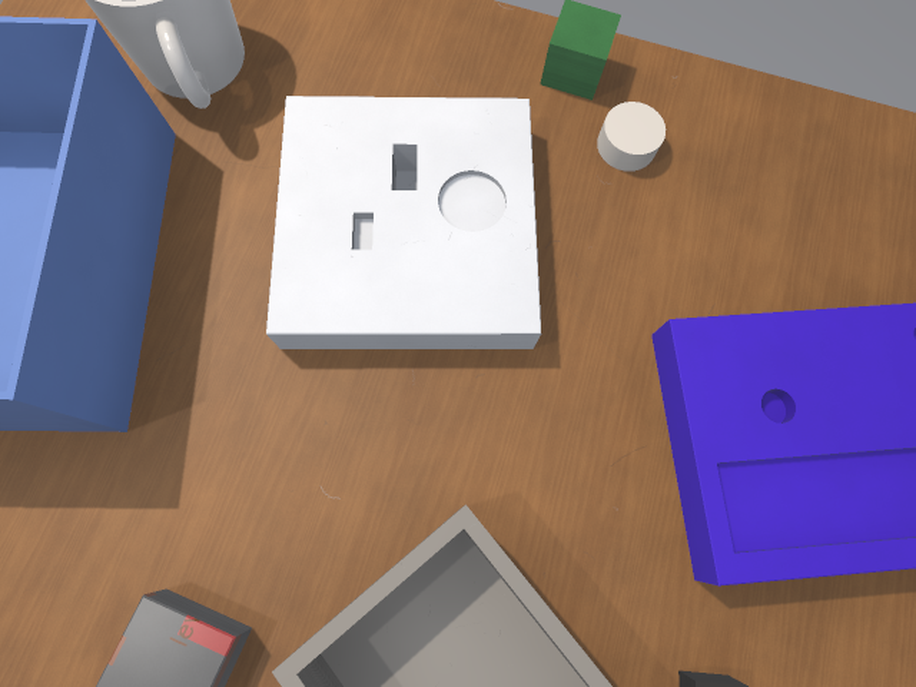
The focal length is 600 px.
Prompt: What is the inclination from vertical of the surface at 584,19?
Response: 90 deg

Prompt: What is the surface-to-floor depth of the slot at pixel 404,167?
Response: 26 millimetres

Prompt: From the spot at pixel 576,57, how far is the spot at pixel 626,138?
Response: 54 millimetres

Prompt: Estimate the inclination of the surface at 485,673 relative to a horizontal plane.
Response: 0 deg

